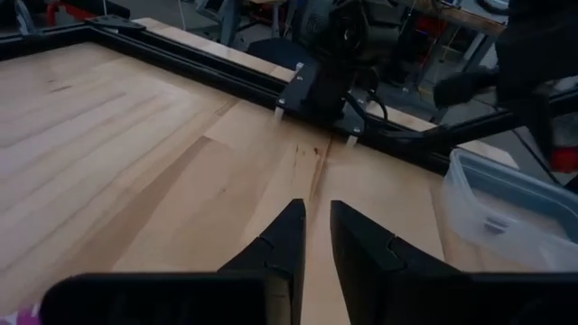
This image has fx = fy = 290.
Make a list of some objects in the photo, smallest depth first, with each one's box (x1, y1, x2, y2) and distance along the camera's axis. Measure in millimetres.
- clear plastic container: [443, 149, 578, 272], 371 mm
- black metal frame: [0, 15, 578, 174], 402 mm

